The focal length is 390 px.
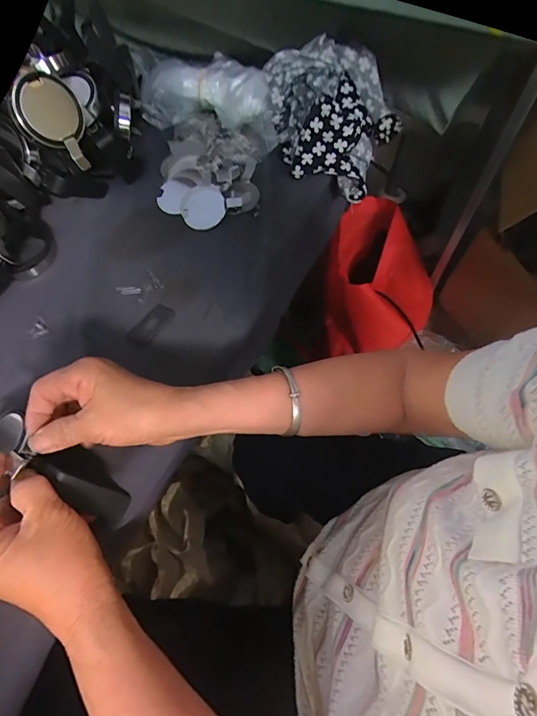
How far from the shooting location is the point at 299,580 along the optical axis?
385 mm

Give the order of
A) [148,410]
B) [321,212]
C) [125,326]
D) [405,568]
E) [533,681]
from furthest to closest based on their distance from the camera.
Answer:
[321,212] > [125,326] > [148,410] > [405,568] > [533,681]

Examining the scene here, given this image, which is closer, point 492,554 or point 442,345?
point 492,554

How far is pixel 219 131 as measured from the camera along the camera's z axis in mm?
542

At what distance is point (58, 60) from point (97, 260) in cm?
24.6

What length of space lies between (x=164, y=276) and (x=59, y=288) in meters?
0.12

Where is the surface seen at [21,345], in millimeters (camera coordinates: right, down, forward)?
(-248, -12, 390)

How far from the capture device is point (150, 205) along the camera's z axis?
49.9cm

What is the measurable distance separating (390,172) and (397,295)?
0.33m

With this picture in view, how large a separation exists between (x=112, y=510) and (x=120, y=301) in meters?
0.21

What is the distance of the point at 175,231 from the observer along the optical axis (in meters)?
0.47

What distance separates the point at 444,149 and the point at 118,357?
0.72m

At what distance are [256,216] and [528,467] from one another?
393 millimetres

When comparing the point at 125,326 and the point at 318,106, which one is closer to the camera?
the point at 125,326

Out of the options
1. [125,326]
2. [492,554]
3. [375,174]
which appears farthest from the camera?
[375,174]

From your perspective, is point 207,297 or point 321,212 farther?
point 321,212

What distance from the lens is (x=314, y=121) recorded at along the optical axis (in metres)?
0.48

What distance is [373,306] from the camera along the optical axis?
695 millimetres

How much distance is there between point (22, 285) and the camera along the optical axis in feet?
1.43

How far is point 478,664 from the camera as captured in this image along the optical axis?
18.1 cm

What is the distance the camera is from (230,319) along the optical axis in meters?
0.41

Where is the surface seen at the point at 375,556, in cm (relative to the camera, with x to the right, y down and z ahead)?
(8.6, 16.0, 31.3)

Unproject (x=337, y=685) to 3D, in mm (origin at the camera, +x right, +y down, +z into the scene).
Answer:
(48, 227, 270)
